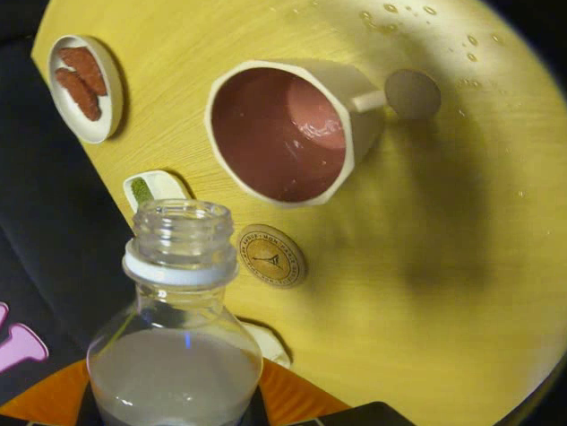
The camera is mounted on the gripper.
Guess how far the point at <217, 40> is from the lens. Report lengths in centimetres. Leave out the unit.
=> 22.8
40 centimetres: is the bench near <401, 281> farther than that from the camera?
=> no
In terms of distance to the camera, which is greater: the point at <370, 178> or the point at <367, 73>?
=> point at <370, 178>
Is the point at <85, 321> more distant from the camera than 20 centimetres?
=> yes
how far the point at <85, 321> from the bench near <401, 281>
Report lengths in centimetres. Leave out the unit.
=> 60.0
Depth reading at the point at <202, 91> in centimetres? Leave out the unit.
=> 27.2
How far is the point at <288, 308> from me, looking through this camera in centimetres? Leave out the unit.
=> 39.2
